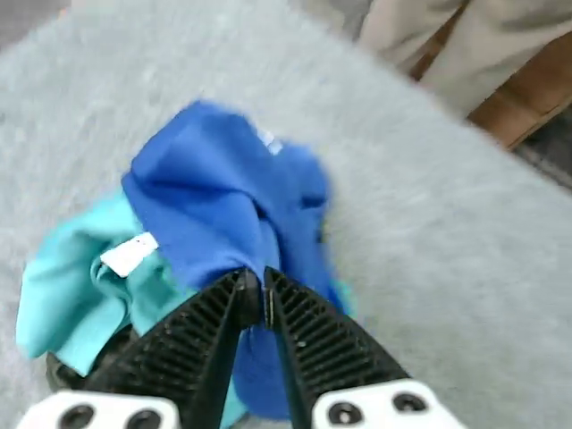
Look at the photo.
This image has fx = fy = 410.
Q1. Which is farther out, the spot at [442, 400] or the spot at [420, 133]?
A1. spot at [420, 133]

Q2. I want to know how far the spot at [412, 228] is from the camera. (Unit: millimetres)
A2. 344

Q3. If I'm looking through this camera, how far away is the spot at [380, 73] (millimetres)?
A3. 404

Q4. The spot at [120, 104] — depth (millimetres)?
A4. 381

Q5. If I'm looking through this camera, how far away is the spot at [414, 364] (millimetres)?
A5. 305

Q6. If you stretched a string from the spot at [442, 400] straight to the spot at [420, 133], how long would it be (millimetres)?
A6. 226

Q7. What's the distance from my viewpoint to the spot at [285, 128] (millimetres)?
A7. 377

